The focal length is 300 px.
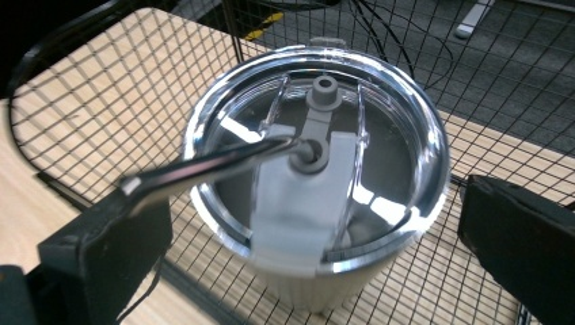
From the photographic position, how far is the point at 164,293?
24.3 cm

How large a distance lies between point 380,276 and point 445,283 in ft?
0.165

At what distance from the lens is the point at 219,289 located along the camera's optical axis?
0.240 m

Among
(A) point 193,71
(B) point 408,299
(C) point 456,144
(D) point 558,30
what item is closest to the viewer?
(B) point 408,299

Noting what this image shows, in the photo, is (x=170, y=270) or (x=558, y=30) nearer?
(x=170, y=270)

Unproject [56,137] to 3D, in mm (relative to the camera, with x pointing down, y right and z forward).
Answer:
(-29, -271, 344)

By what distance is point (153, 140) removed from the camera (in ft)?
1.084

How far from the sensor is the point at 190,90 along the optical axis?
0.373 meters

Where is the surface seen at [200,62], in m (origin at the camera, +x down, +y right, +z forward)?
(-0.134, -0.118, 0.398)

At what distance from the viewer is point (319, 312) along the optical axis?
0.225m

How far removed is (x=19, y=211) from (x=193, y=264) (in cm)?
19.6

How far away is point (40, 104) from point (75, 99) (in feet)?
0.150

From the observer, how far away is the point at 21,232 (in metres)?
0.282

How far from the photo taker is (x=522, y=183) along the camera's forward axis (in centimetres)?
27.4

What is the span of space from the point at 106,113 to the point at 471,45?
142.9 cm

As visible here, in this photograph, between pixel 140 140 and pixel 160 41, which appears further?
pixel 160 41

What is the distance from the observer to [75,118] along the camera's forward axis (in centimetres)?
35.9
